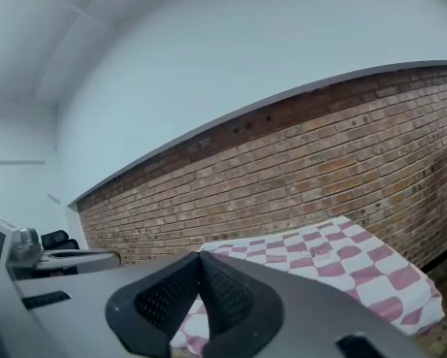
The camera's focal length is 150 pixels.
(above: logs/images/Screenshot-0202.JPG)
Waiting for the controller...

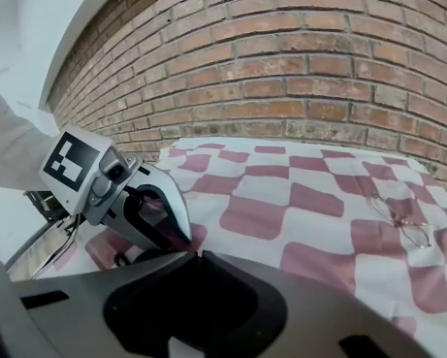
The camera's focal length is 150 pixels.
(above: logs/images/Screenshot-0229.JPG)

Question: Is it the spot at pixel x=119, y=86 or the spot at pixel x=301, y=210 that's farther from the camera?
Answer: The spot at pixel x=119, y=86.

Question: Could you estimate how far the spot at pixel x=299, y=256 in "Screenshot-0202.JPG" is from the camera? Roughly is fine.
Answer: 20 inches.

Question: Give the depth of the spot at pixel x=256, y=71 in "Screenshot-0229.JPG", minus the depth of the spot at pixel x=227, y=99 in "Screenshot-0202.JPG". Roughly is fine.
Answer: -13 inches.

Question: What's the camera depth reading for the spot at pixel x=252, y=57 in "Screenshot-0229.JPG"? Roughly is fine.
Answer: 13 inches.

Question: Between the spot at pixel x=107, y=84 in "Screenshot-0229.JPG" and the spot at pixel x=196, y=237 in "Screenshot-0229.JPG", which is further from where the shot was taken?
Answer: The spot at pixel x=107, y=84 in "Screenshot-0229.JPG".

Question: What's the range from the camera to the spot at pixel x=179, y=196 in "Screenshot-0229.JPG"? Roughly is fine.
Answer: 6 inches.

